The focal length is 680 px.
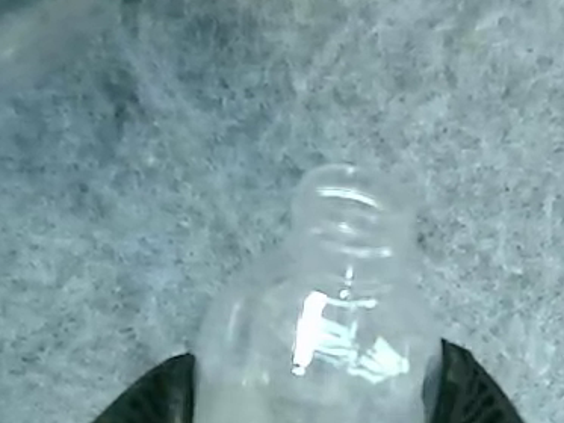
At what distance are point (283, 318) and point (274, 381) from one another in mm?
14

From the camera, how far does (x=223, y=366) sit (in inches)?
5.85

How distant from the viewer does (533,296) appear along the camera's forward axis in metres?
0.174

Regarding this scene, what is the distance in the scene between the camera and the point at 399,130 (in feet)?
0.548

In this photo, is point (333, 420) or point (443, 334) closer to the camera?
point (333, 420)

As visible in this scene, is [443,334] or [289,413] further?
[443,334]

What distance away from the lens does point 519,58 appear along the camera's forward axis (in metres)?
0.169

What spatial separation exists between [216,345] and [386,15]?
0.286 ft

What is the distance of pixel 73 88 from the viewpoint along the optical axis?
15.8 centimetres

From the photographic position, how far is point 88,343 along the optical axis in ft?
0.535

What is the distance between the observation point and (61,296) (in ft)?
0.530

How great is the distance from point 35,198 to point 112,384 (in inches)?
1.85

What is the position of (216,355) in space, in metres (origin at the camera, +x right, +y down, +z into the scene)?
(-0.014, 0.032, 0.151)

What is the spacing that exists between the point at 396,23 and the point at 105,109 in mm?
71

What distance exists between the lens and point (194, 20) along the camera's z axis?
0.160m

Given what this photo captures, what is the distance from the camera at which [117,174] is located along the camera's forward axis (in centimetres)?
16.1

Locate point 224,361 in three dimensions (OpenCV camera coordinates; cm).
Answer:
(-1.3, 3.3, 14.9)

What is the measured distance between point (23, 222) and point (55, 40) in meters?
0.041

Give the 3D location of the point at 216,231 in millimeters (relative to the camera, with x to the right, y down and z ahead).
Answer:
(-15, 5, 164)
